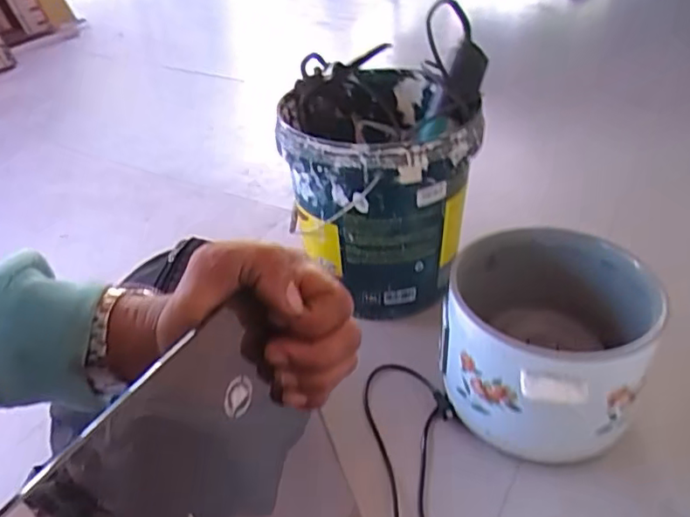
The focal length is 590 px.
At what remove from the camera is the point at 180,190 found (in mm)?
1271

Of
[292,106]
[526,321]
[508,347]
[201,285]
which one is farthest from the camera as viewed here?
[292,106]

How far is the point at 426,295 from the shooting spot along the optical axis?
927 millimetres

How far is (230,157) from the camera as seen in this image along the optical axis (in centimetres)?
145.0

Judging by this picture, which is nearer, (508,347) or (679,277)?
(508,347)

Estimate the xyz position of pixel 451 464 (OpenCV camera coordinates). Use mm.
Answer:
(134, 257, 742)

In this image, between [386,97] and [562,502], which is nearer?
[562,502]

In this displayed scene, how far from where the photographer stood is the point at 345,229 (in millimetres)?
840

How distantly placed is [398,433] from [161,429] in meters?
0.321

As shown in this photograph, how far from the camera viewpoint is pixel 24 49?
2.021 metres

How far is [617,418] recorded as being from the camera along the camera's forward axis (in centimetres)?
67.9

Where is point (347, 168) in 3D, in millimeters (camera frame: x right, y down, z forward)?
(3, -116, 771)

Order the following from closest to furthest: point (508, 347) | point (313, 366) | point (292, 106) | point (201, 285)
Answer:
point (201, 285) < point (313, 366) < point (508, 347) < point (292, 106)

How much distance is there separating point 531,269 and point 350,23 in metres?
1.794

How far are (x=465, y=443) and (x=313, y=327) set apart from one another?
1.702ft

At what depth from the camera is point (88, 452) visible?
60.2 centimetres

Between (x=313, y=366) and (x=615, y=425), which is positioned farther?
(x=615, y=425)

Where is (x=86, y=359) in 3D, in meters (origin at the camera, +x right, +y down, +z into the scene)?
(-0.135, 0.053, 0.310)

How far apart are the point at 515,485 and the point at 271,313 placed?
0.521 m

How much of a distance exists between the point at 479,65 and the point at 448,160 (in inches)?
6.77

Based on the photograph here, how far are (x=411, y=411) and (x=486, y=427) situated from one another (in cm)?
11.2

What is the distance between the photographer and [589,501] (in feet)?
2.198

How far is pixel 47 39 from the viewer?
2.091 m
